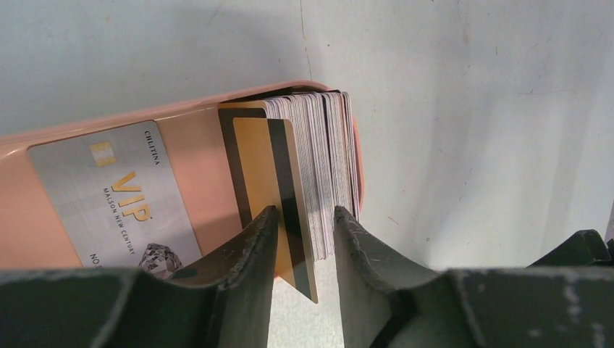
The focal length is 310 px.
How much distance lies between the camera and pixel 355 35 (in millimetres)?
215

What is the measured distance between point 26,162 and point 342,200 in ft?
0.485

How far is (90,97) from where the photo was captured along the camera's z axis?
5.76 inches

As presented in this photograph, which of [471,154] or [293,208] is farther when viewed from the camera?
[471,154]

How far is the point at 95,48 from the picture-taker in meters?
0.144

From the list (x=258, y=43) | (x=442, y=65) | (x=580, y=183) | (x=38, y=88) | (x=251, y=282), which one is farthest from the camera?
(x=580, y=183)

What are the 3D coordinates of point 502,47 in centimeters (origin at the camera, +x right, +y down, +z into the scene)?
(19.1, -12.6, 30.3)

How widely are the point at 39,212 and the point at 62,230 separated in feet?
0.043

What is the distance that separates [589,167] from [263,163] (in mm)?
557

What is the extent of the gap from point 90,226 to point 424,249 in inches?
10.76

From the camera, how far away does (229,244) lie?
0.316 feet

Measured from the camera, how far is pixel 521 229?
402 millimetres

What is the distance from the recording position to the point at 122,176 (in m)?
0.159

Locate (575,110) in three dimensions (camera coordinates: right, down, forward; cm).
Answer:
(35.8, -8.7, 41.3)

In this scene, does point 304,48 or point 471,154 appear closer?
point 304,48

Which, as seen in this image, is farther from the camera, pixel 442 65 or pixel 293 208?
pixel 442 65

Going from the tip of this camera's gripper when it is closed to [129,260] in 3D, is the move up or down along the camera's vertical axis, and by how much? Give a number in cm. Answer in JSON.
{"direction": "down", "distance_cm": 2.9}

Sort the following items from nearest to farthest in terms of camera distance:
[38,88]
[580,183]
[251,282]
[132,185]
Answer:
[251,282] → [38,88] → [132,185] → [580,183]

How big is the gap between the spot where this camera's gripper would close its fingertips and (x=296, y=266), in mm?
36

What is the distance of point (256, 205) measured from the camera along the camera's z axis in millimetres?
177

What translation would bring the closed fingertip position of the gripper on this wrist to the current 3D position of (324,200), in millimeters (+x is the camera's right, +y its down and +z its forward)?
(10, -5, 7)

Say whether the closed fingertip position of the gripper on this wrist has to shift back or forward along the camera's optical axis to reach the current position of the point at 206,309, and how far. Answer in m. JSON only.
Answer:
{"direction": "back", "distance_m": 0.101}

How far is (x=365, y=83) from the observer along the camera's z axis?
0.228 metres

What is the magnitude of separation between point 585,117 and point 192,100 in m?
0.528

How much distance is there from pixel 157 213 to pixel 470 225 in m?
0.310

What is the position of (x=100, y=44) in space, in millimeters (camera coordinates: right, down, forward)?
(-98, -61, 144)

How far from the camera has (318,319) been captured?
0.252 meters
